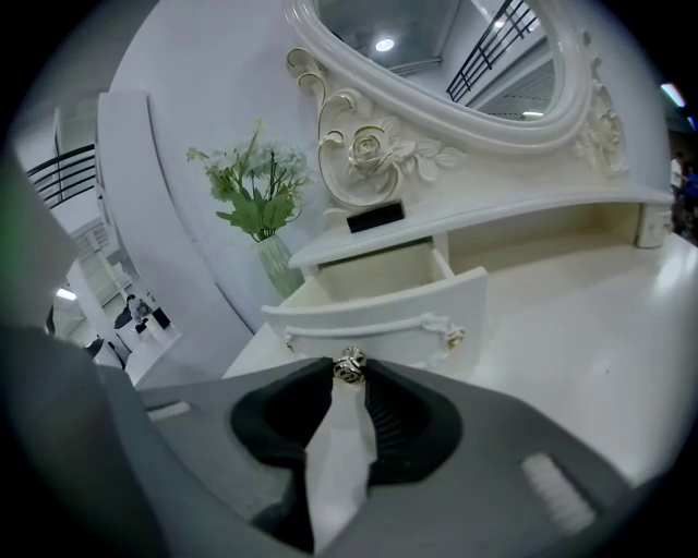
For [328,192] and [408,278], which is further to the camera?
[328,192]

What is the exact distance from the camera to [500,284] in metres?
0.158

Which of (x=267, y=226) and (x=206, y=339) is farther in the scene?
(x=206, y=339)

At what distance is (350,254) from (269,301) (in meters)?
0.530

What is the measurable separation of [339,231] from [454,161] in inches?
8.05

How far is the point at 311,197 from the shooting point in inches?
10.70

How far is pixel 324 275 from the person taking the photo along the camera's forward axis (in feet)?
0.684

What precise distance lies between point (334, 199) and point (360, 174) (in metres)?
0.062

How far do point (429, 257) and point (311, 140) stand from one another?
287 millimetres

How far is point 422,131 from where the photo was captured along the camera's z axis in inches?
7.07

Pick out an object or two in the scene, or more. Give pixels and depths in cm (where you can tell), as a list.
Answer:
- oval mirror (436,43)
- metal knob (350,368): 9.9 cm
- small black box (375,217): 17.7 cm

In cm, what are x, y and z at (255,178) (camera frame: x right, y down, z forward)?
(-14.3, -15.2, 20.8)

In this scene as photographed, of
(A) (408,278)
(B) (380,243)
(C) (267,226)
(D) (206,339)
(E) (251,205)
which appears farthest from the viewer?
(D) (206,339)

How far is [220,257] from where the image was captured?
0.537m

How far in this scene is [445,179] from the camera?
20.8cm

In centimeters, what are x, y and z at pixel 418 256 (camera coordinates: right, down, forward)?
(7.2, -2.3, 16.6)

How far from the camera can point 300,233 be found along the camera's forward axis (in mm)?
321

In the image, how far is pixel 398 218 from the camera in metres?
0.172
